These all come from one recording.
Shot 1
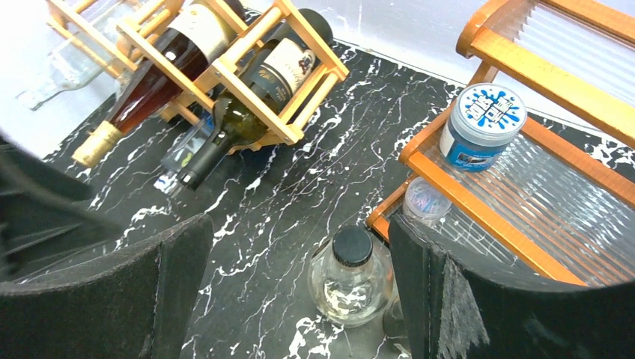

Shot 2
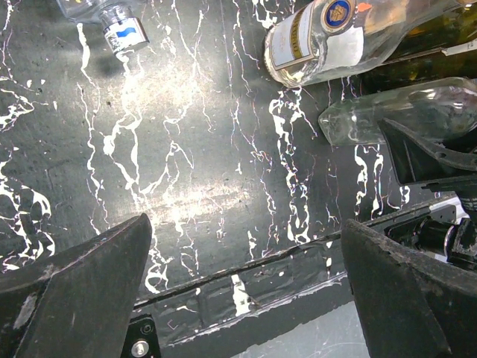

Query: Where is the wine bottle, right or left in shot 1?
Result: Left.
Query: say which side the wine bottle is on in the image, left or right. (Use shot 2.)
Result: Right.
